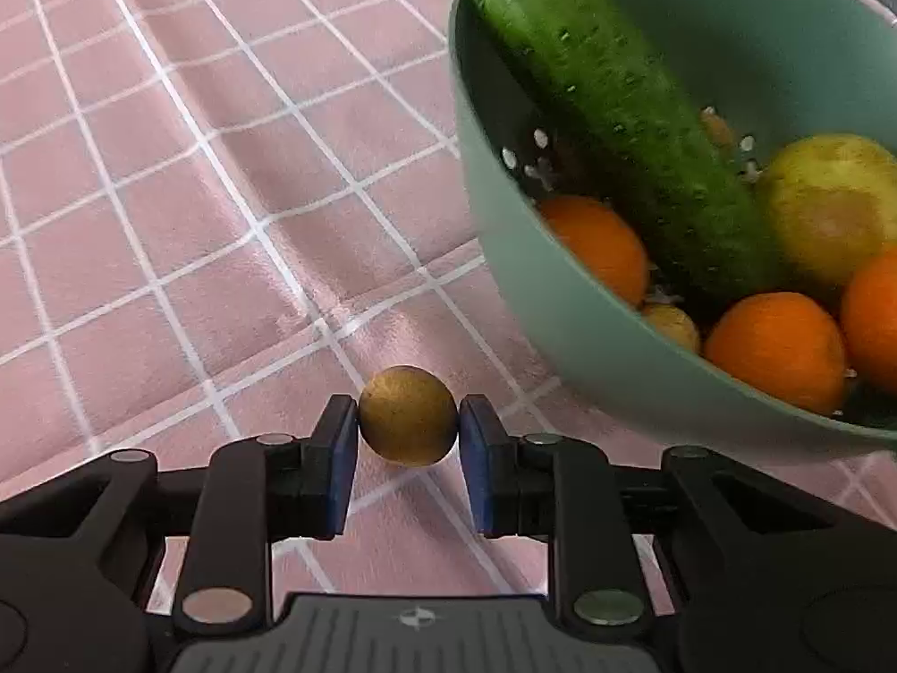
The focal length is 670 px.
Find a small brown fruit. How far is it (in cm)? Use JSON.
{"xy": [409, 414], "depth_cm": 14.4}
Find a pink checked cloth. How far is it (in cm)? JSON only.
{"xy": [55, 193], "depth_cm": 21.9}
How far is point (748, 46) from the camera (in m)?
0.239
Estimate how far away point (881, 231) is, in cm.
17.0
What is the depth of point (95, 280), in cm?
20.0
